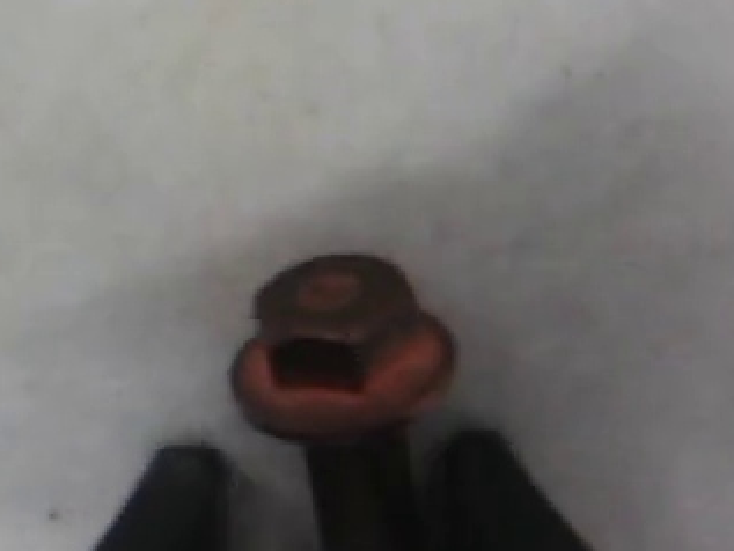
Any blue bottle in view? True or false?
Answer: false
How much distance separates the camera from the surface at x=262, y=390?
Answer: 10 centimeters
